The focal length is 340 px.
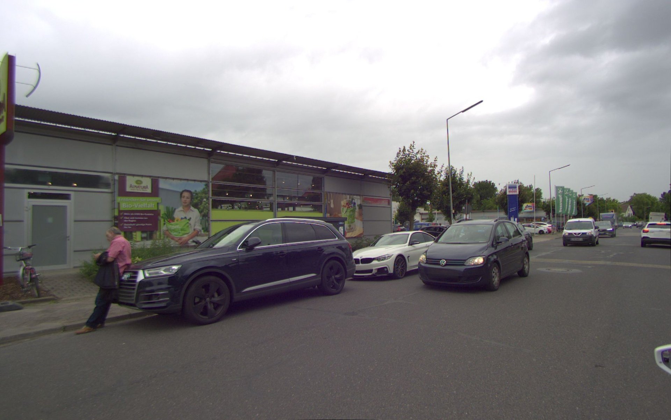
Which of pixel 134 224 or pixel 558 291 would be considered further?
pixel 134 224

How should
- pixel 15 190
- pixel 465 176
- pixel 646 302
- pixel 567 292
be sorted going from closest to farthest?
pixel 646 302, pixel 567 292, pixel 15 190, pixel 465 176

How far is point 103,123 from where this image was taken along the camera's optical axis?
12.5 m

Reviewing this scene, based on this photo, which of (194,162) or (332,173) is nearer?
(194,162)

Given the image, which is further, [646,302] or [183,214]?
[183,214]

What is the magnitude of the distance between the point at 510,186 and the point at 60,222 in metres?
41.2

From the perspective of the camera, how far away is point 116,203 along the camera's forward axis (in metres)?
12.8

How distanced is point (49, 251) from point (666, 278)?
59.4 ft

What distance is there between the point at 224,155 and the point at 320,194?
22.0 ft

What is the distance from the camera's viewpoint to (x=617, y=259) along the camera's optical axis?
502 inches

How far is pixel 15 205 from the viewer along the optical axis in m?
10.8

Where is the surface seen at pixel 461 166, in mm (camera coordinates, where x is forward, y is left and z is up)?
(31522, -11277, 4091)

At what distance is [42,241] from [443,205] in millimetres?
26741

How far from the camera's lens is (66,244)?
1175 centimetres

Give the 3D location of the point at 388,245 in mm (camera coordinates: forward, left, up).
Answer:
(10269, -1511, -952)

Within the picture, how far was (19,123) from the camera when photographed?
35.8 ft

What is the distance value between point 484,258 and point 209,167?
1271cm

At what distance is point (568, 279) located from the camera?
8.68 meters

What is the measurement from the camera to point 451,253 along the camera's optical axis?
7958 mm

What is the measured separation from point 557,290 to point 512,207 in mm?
36499

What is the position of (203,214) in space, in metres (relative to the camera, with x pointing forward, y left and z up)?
(15.31, 6.01, -0.07)

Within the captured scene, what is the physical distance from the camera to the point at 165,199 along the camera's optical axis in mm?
14148

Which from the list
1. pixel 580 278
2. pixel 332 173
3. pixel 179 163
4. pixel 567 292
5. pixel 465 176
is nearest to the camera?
pixel 567 292
